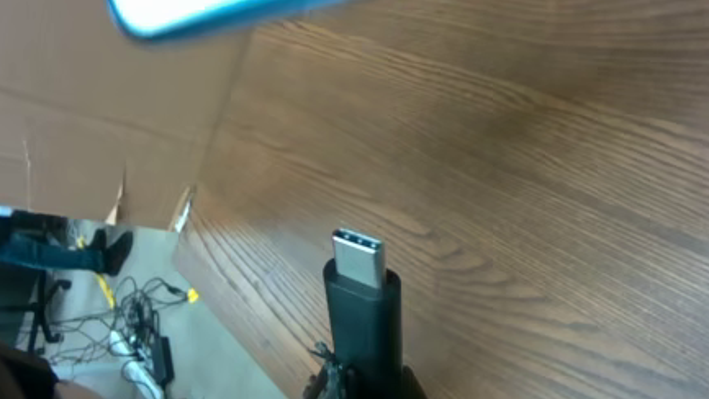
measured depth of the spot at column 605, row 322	397 mm
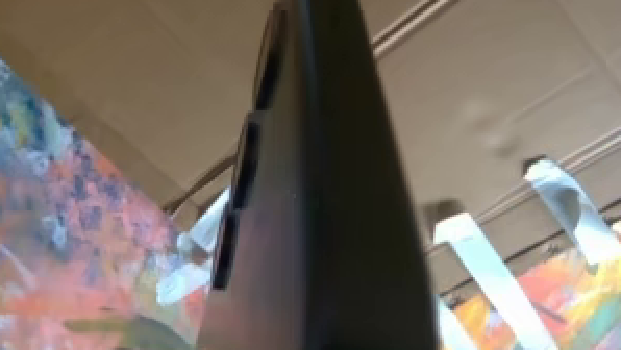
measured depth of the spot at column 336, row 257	53 mm
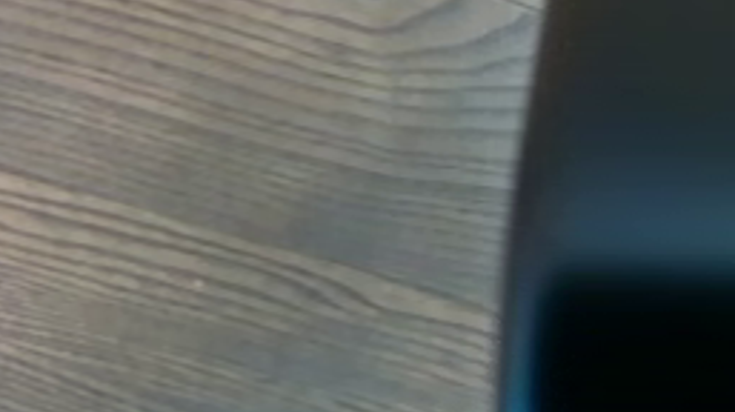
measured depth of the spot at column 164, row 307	412 mm
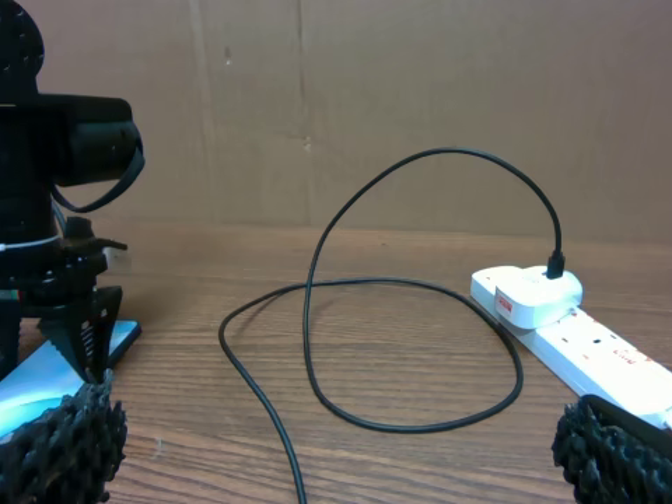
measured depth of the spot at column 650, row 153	520 mm
